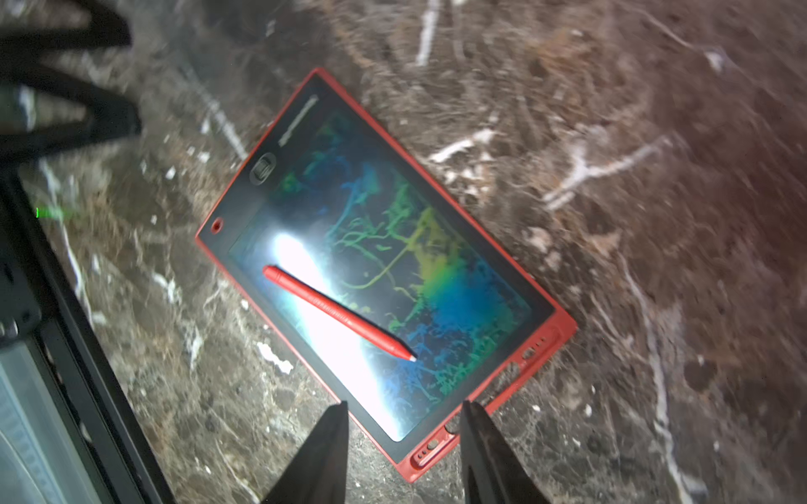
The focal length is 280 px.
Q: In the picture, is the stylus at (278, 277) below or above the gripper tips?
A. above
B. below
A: A
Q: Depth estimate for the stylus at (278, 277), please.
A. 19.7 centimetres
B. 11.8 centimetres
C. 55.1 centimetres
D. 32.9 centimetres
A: A
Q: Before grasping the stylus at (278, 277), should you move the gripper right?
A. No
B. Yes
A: A
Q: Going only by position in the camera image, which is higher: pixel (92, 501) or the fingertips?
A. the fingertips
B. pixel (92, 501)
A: A
